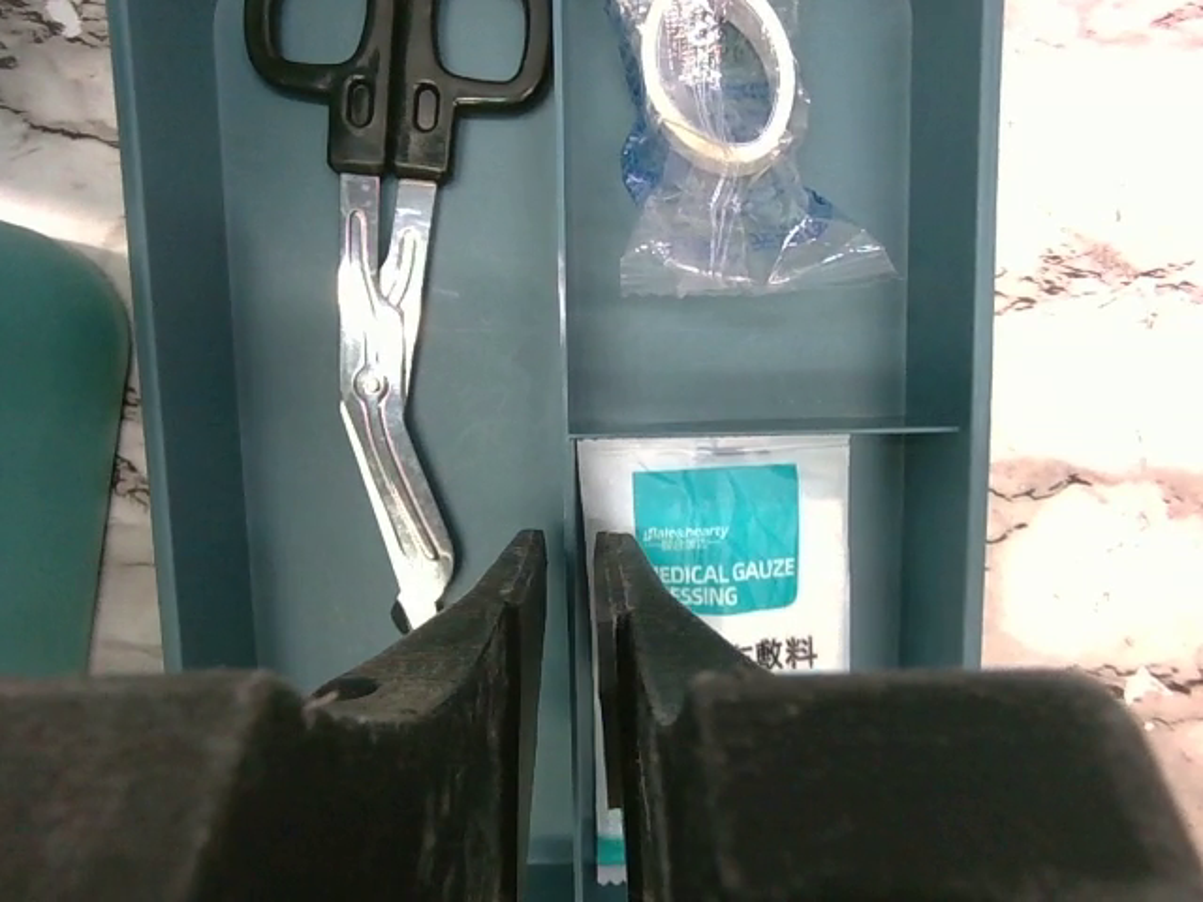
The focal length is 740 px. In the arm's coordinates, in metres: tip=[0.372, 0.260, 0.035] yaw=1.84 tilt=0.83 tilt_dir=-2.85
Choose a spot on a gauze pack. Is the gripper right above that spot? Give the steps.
Gauze pack: at (737, 521)
Going straight down, the gripper lands at: (571, 545)
Gap right in the image ≈ 0.034 m
Gap up in the image ≈ 0.005 m
Image right, in the arm's axes = (cos(yaw), sin(yaw)) = (cos(1.84), sin(1.84)) = (-0.266, 0.964)
Image up, in the arm's axes = (-sin(yaw), cos(yaw)) = (-0.964, -0.266)
Move = gap right × image right + gap up × image up = 0.034 × (-0.266, 0.964) + 0.005 × (-0.964, -0.266) = (-0.014, 0.031) m
New position = tip + move = (0.372, 0.260) + (-0.014, 0.031) = (0.358, 0.291) m
Distance to move = √((-0.014)² + 0.031²) = 0.034 m
Lined up (within 0.02 m)? 0.034 ≥ 0.02, so no
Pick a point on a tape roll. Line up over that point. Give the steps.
Tape roll: at (724, 158)
Going straight down, the gripper lands at: (571, 545)
Gap right in the image ≈ 0.030 m
Gap up in the image ≈ 0.076 m
Image right, in the arm's axes = (cos(yaw), sin(yaw)) = (cos(1.84), sin(1.84)) = (-0.266, 0.964)
Image up, in the arm's axes = (-sin(yaw), cos(yaw)) = (-0.964, -0.266)
Move = gap right × image right + gap up × image up = 0.030 × (-0.266, 0.964) + 0.076 × (-0.964, -0.266) = (-0.081, 0.009) m
New position = tip + move = (0.372, 0.260) + (-0.081, 0.009) = (0.291, 0.269) m
Distance to move = √((-0.081)² + 0.009²) = 0.081 m
Already lined up (within 0.02 m)? 0.081 ≥ 0.02, so no
